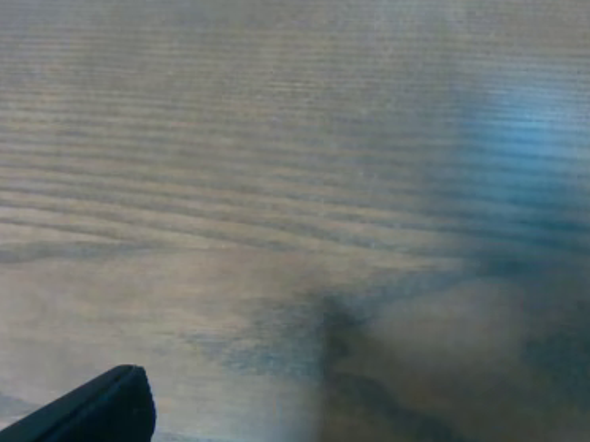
Where along the depth axis is point (176, 338), counting from the camera? (in mm)
Answer:
202
how far away is point (310, 401) from the camera in this shot
(in mm)
Answer:
181
Measure how far point (574, 160) and point (84, 38) are from each other. (in mm)
Answer:
247
